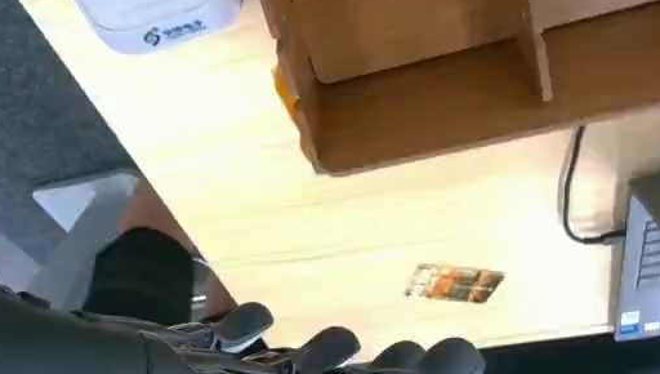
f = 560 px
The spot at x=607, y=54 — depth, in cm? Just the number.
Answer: 24.0
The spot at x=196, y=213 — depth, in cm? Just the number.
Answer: 45.5
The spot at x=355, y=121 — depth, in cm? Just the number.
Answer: 25.8
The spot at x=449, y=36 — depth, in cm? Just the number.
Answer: 27.5
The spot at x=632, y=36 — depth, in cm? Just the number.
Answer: 24.5
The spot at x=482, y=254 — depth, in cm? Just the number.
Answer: 50.0
